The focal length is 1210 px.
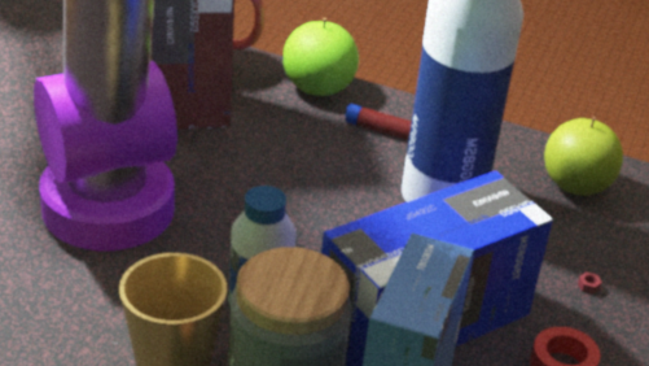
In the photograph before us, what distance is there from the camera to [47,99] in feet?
3.044

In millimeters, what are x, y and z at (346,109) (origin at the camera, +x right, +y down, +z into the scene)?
(21, -70, 1173)

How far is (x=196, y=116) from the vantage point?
3.668 ft

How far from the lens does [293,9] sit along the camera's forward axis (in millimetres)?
2688

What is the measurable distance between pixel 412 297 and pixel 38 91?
395 millimetres

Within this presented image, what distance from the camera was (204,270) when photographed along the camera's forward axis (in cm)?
85.9

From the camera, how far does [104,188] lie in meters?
0.965

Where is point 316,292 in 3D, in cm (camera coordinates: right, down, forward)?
(-0.5, 7.3, 81.0)

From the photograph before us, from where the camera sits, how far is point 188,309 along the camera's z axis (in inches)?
34.65

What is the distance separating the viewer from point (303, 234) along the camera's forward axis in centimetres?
101.7

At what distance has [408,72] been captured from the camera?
2521mm

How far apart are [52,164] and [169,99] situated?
107 millimetres

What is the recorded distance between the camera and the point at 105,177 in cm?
95.9

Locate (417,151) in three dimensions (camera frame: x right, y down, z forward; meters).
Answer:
(0.079, -0.027, 1.026)
